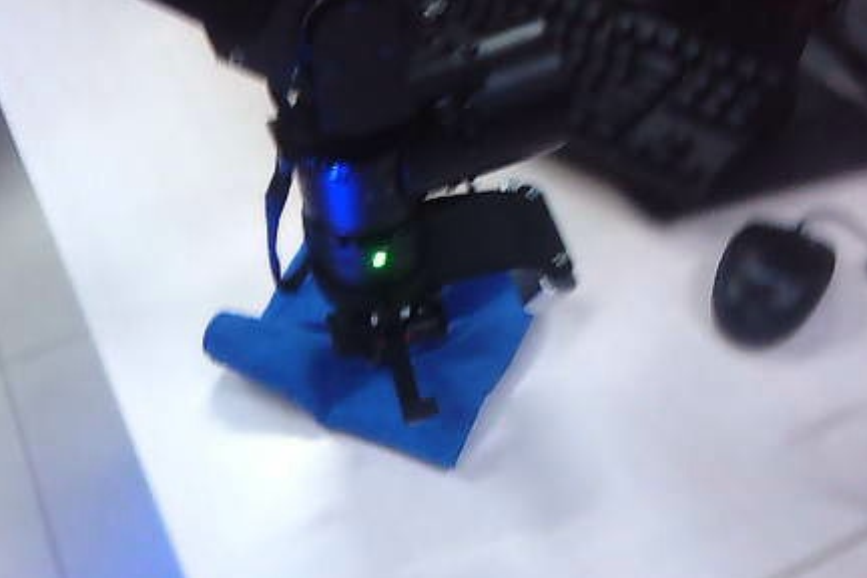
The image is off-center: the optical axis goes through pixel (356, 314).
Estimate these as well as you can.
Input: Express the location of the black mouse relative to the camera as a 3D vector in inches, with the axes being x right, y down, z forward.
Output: [9.9, -1.0, 21.6]
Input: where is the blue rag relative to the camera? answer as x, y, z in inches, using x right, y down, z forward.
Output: [-1.6, 0.8, 20.3]
